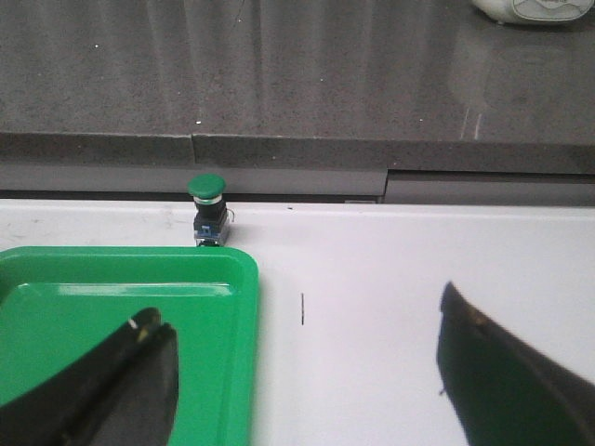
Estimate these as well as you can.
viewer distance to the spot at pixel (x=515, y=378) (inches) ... 3.1
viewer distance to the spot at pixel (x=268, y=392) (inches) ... 14.4
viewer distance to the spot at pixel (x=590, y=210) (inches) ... 22.2
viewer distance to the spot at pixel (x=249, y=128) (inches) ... 20.3
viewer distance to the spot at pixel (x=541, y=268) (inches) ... 19.0
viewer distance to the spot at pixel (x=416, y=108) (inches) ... 22.3
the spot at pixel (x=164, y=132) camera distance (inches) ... 19.9
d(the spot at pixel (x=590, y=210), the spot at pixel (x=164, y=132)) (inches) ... 20.3
